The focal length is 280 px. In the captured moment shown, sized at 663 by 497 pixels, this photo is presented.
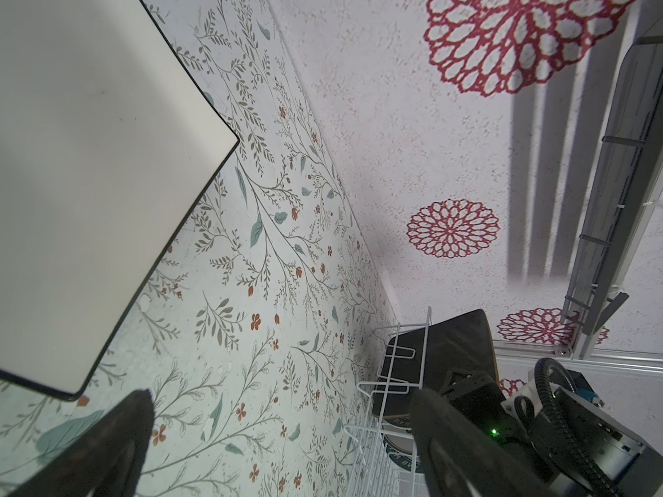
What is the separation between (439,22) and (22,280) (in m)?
0.499

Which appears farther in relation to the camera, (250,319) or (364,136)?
(364,136)

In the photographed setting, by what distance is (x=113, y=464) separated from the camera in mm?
58

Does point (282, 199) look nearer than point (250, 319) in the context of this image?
No

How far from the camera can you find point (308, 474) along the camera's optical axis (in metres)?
0.356

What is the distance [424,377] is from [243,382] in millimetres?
356

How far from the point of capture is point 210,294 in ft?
0.762

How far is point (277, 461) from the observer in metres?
0.300

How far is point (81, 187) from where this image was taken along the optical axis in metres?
0.145

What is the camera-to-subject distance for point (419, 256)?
74.1 cm

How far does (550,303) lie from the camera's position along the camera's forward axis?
2.495ft

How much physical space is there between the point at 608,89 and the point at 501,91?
0.116m

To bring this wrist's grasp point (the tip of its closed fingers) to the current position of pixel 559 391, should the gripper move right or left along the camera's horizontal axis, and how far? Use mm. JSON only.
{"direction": "right", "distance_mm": 225}

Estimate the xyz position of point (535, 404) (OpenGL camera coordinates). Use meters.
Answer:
(0.202, -0.149, -0.328)

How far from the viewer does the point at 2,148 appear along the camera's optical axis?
114 mm

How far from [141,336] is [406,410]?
0.428m

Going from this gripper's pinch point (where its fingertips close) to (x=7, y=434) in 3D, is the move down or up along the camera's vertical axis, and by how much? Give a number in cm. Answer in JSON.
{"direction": "down", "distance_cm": 3.6}

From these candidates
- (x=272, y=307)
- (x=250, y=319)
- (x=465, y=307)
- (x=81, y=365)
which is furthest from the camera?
(x=465, y=307)

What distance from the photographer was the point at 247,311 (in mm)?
273

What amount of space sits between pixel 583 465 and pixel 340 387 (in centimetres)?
28.2

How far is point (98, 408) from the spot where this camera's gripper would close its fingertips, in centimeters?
14.2

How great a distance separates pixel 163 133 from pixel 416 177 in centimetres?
47.7

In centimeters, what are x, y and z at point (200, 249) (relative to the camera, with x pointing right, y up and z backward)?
(-11.5, -0.1, -22.7)

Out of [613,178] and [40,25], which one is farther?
[613,178]

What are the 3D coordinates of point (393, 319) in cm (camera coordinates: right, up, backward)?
(16.4, -18.7, -83.2)

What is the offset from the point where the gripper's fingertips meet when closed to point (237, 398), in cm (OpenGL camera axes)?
(-7.2, -8.3, -16.0)

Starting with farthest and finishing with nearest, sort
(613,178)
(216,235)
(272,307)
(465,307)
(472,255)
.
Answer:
1. (465,307)
2. (472,255)
3. (613,178)
4. (272,307)
5. (216,235)
